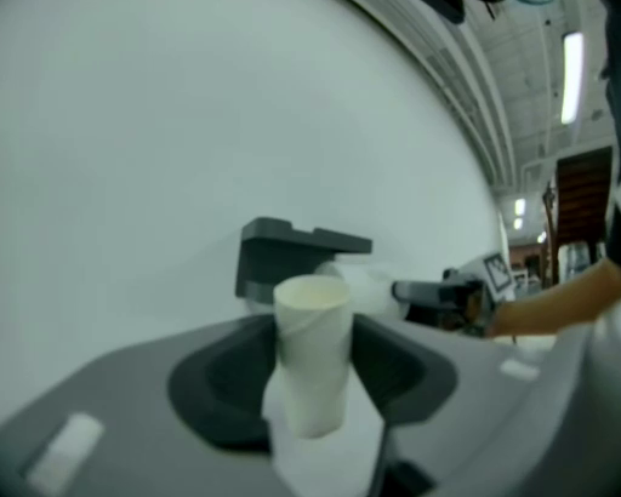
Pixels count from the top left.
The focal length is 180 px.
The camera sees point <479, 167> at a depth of 1859 millimetres.
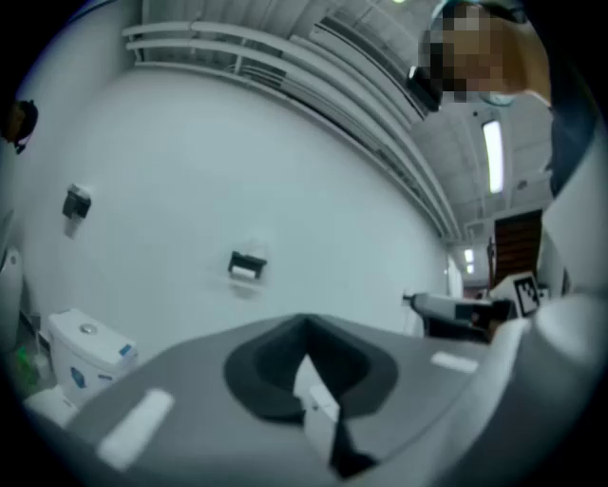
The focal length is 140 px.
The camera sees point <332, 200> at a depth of 1080 millimetres.
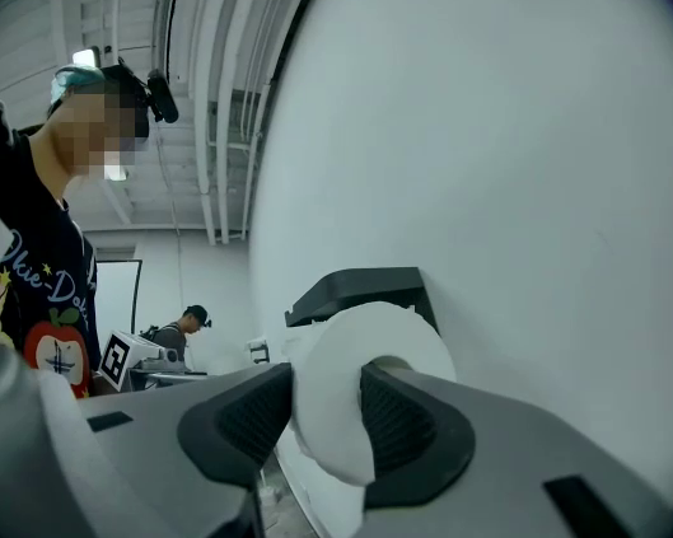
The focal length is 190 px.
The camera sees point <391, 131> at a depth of 205 millimetres.
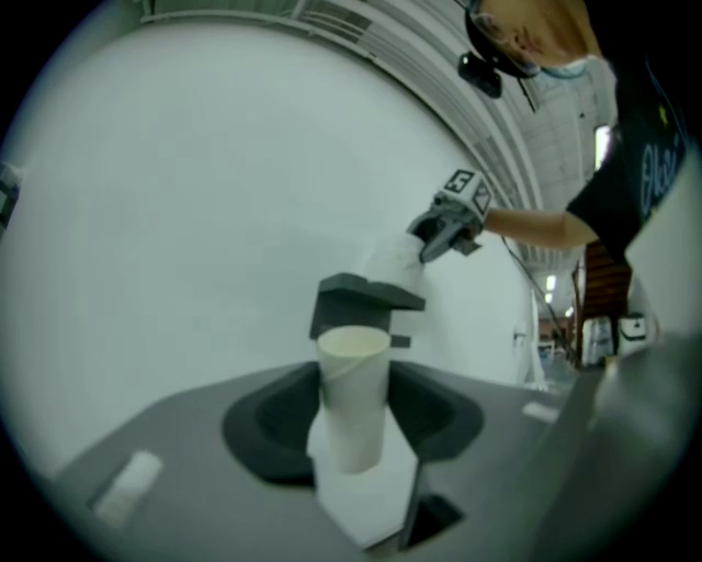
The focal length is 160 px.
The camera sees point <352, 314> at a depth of 294 millimetres.
